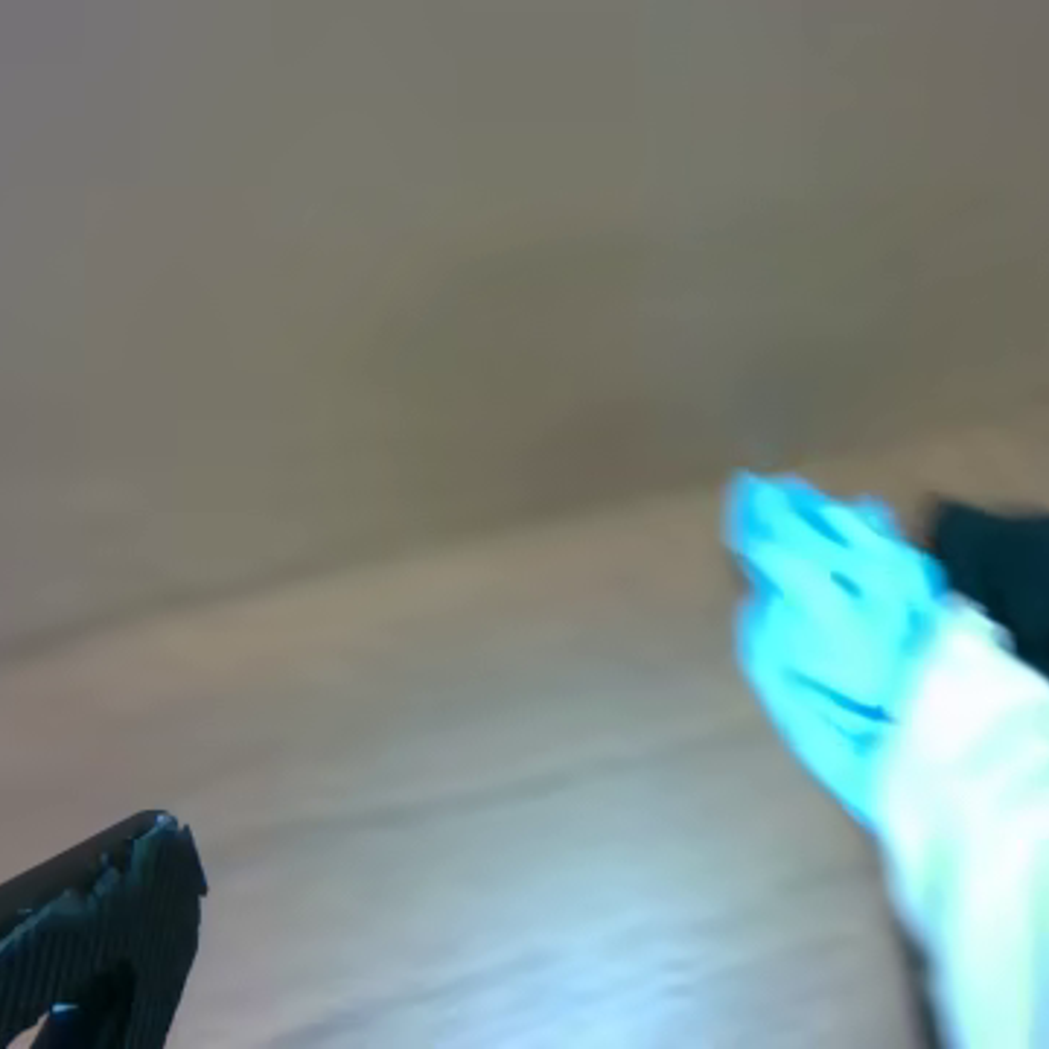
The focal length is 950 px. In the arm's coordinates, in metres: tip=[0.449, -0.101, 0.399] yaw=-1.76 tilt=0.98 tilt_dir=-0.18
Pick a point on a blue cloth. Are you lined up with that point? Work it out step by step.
Blue cloth: at (834, 627)
Spot straight below the gripper: (655, 1046)
Offset right in the image ≈ 0.097 m
Offset up in the image ≈ 0.193 m
Image right, in the arm's axes = (cos(yaw), sin(yaw)) = (cos(-1.76), sin(-1.76)) = (-0.188, -0.982)
Image up, in the arm's axes = (-sin(yaw), cos(yaw)) = (0.982, -0.188)
Move = offset right × image right + offset up × image up = 0.097 × (-0.188, -0.982) + 0.193 × (0.982, -0.188) = (0.171, -0.132) m
Goal = tip + move = (0.449, -0.101) + (0.171, -0.132) = (0.620, -0.233) m
Length of the move = √(0.171² + (-0.132)²) = 0.216 m
Lined up (within 0.02 m)? 0.216 ≥ 0.02, so no
